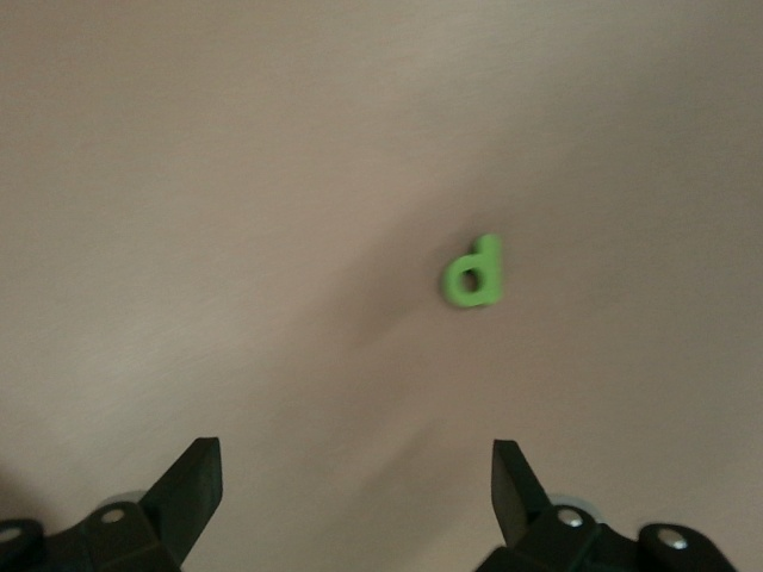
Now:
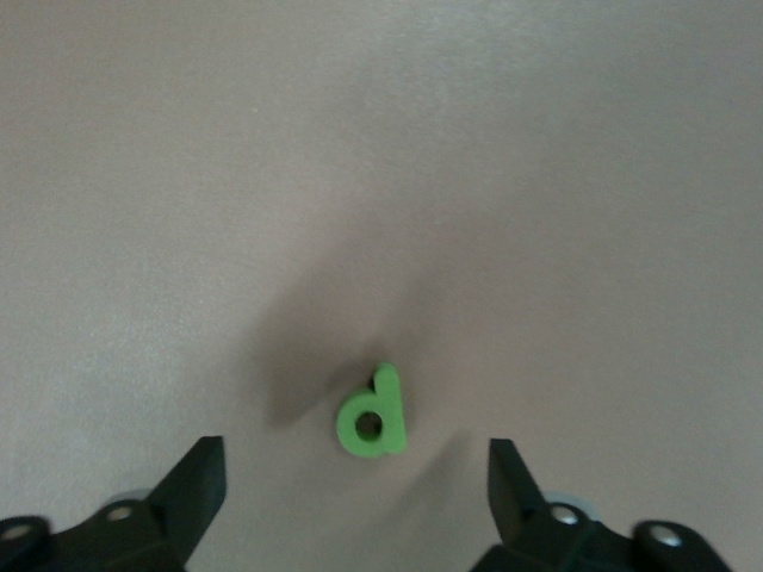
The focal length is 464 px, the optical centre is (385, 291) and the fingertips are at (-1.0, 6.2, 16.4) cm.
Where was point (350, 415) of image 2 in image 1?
[458, 270]
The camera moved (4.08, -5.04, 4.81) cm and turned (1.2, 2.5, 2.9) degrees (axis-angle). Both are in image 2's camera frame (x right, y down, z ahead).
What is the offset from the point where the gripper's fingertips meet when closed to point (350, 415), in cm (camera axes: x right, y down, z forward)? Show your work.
In image 1: (458, 270)
Lens distortion: small
Corrected for the turn = (458, 270) rotated by (-1.2, -2.5, -2.9) degrees = (436, 277)
Shift in y = 277 - 415 = -138 px
Pixels from centre = 277 - 291 = -14 px
Depth = (focal length · move down - pixels from centre · move ahead) / shift = (464 · (-5.04) - (-14) · 4.81) / (-138) = (-2338.56 - (-67.34)) / (-138) = -2271.22 / (-138) = 16.5 cm
Right of the camera = (x - centre x) · depth / focal length = (350 - 385) · 16.5 / 464 = -1.2 cm
Down from the camera = (y - centre y) · depth / focal length = (415 - 291) · 16.5 / 464 = 4.4 cm
From the fingertips = (right, down, depth) - fingertips = (-1.2, 4.4, 16.5) - (-1.0, 6.2, 16.4) = (-0.2, -1.8, 0.1) cm
Would closing now pinch that exact spot? no
